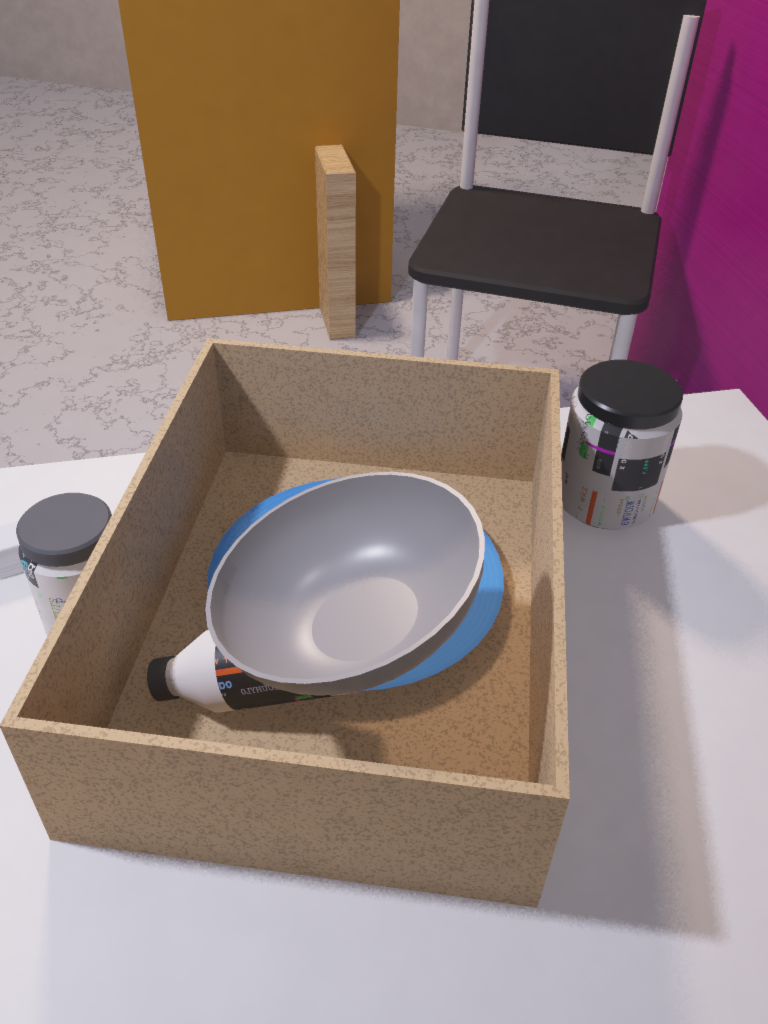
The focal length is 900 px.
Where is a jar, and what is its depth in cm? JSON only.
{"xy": [619, 443], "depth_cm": 71.5}
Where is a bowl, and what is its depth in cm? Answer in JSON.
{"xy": [347, 583], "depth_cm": 59.7}
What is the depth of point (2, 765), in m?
0.596
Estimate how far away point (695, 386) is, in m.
1.908
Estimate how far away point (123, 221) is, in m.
2.823
